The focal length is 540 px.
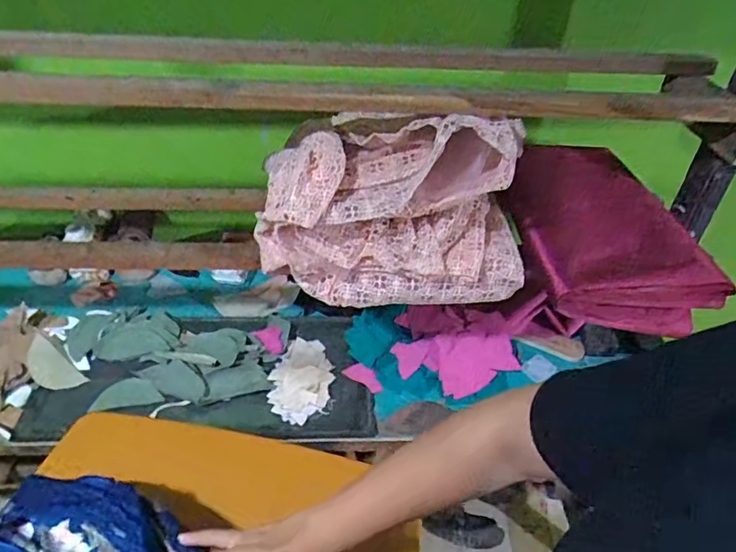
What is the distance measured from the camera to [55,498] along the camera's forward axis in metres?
0.543

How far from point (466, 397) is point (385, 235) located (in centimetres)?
35.9

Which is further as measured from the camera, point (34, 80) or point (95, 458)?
point (95, 458)

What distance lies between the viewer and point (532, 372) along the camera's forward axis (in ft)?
2.984

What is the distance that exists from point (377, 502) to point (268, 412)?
1.351 feet

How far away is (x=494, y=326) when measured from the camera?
3.110 feet

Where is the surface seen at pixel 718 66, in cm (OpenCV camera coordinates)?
(46.3, -27.7, 70.9)

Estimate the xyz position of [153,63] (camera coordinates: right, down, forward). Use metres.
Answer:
(-0.271, -0.268, 0.676)

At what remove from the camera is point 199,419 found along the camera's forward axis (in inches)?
32.08

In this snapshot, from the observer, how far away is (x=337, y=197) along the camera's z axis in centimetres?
63.0

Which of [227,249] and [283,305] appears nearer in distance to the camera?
[227,249]

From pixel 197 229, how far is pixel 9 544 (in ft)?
2.213

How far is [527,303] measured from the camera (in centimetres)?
91.8

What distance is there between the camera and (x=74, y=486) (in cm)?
56.1

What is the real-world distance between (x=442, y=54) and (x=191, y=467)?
0.617 meters

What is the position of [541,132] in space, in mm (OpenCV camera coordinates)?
(278, -230, 861)

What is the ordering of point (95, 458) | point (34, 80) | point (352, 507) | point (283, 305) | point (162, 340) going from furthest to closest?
point (283, 305) > point (162, 340) > point (95, 458) > point (34, 80) > point (352, 507)

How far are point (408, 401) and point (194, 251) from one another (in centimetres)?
40.5

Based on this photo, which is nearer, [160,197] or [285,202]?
[285,202]

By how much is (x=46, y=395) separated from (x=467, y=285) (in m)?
0.674

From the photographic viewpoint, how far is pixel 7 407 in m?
0.818

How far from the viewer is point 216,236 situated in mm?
1096

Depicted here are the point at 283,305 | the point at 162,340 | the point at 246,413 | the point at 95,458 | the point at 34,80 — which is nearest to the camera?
the point at 34,80
